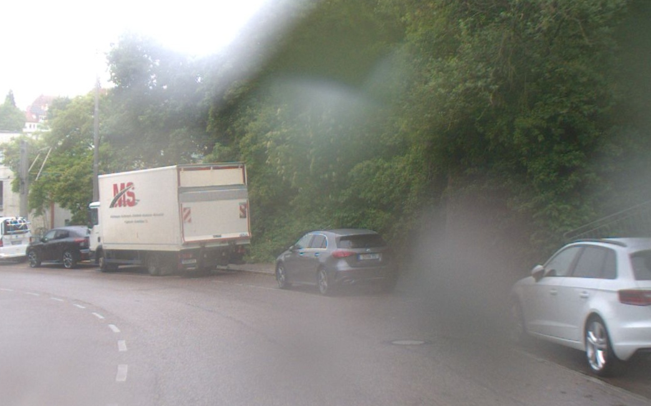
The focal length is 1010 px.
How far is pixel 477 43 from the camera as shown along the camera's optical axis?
21.1 meters

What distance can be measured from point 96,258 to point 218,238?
743 centimetres

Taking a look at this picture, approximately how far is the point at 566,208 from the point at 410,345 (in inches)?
373

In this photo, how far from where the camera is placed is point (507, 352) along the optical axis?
12.7m

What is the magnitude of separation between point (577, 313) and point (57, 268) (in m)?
30.7

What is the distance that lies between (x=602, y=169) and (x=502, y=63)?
10.3 feet

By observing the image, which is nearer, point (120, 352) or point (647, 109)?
point (120, 352)

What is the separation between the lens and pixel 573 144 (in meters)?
21.6

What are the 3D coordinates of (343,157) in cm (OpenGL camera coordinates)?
(53, 132, -3127)

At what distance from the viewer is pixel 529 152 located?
22.4 meters

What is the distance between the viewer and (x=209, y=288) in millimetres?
25665

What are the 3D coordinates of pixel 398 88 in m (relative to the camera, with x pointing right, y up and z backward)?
(1.65, 2.52, -23.51)

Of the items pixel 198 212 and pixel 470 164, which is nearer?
pixel 470 164

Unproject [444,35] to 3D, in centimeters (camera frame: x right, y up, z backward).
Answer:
(269, 364, -2337)

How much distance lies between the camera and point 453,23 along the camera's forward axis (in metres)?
22.5

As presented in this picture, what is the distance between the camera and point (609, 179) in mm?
21709

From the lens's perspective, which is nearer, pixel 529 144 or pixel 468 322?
pixel 468 322

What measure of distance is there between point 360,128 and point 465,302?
26.0ft

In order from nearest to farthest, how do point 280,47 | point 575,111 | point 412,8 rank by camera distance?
point 575,111, point 412,8, point 280,47

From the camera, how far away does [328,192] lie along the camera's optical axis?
3181 cm

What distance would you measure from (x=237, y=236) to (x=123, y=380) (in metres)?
21.2

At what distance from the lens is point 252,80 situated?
1610 inches

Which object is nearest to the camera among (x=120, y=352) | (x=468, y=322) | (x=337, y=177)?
(x=120, y=352)
